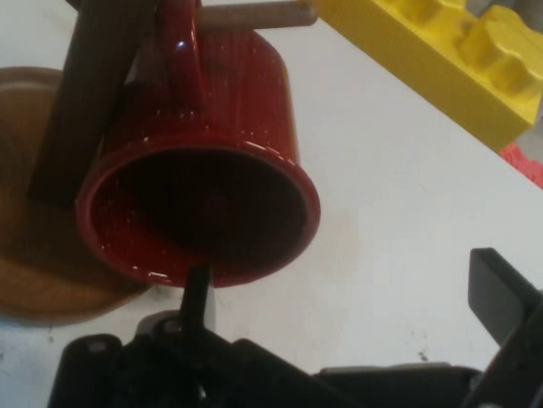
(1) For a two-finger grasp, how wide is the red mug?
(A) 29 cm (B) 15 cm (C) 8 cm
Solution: C
